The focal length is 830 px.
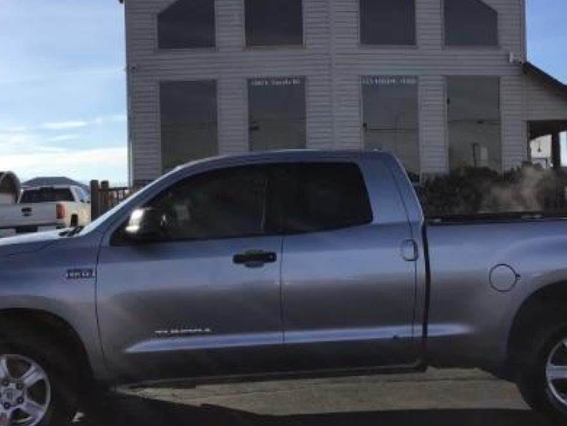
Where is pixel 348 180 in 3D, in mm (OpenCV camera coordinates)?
(440, -219, 5616)

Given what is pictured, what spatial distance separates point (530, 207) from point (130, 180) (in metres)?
8.23

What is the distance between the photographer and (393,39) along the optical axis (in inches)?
672

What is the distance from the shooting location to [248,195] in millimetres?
5547

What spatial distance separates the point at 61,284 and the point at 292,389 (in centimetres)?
252

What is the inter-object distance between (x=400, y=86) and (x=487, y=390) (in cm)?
1106

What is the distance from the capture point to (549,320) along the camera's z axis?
18.0 ft

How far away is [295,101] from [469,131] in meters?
3.70

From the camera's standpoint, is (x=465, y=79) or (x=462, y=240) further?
(x=465, y=79)

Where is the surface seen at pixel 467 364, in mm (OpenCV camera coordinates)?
(1227, 1006, 5501)

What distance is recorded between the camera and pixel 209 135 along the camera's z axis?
17.0 meters

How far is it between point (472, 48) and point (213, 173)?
12857mm

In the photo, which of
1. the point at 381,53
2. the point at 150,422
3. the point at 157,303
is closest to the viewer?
the point at 157,303

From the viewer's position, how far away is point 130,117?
17.1 meters

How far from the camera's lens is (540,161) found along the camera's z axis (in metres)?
22.6

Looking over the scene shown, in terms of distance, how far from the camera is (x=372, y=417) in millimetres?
6110

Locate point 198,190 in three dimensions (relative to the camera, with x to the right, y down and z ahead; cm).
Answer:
(-56, -15, 556)

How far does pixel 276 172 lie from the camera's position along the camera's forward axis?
18.4 ft

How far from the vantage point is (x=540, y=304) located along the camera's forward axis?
5.48 m

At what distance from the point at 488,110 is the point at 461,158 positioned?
1.16m

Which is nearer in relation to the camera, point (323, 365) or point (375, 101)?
point (323, 365)

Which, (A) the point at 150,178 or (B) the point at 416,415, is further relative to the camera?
(A) the point at 150,178

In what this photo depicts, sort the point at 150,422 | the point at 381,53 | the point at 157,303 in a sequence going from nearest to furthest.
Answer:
the point at 157,303, the point at 150,422, the point at 381,53
